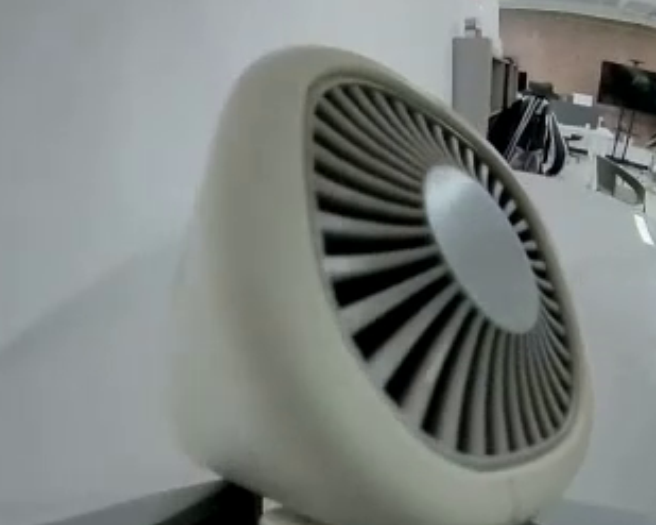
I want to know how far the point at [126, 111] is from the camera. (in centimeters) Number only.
29.1
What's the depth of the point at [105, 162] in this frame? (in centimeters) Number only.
28.8
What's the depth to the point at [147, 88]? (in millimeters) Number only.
302
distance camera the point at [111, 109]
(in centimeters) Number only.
27.8
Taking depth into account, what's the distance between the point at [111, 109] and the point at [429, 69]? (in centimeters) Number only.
76.8
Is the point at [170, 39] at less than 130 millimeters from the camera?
No.
